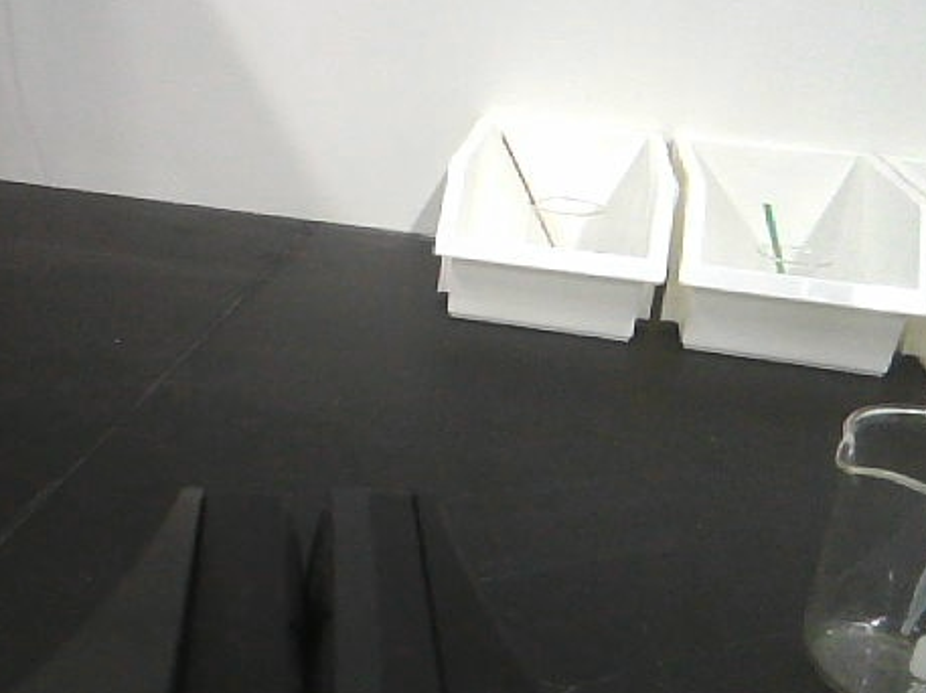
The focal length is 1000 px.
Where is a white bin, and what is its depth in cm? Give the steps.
Location: (574, 264)
Edge pixels: (442, 208), (667, 240)
Apparent size = sqrt((667 - 442)^2 + (240 - 208)^2) = 227 px
Real size: about 15.0 cm
Depth = focal length * real size / apparent size = 1000 * 15.0 / 227 = 66.1 cm
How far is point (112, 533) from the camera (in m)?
0.447
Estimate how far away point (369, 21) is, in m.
0.880
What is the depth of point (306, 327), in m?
0.687
